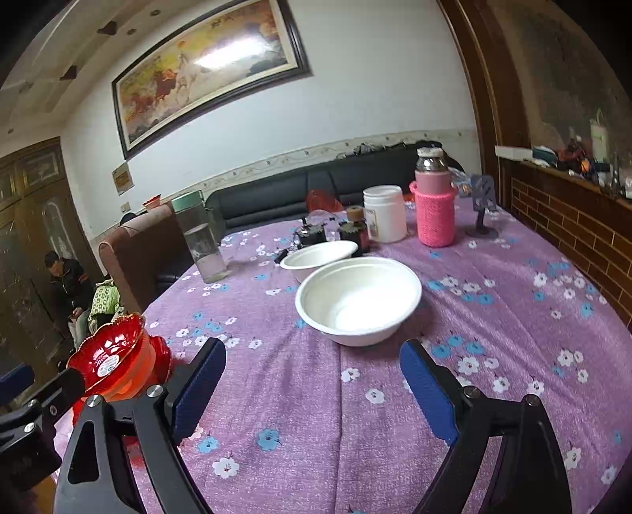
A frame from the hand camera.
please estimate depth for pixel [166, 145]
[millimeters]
Around 1636 millimeters.
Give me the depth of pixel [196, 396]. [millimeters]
That's 75 millimeters.
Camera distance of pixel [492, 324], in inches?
It's about 9.2 inches away.
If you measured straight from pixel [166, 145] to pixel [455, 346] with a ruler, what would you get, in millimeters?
Around 2346 millimeters.
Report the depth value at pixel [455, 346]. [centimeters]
Around 23.1 centimeters.
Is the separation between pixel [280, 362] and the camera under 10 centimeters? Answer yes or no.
no
